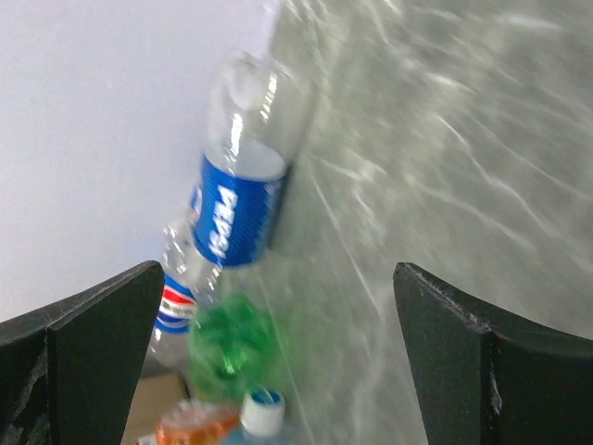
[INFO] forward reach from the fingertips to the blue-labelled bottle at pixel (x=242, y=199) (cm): 9.7
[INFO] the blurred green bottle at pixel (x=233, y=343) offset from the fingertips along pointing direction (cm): 3.2
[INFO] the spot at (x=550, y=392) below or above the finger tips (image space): below
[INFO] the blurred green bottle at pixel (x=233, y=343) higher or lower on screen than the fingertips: lower
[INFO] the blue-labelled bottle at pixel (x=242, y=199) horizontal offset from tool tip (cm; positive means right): -2.9
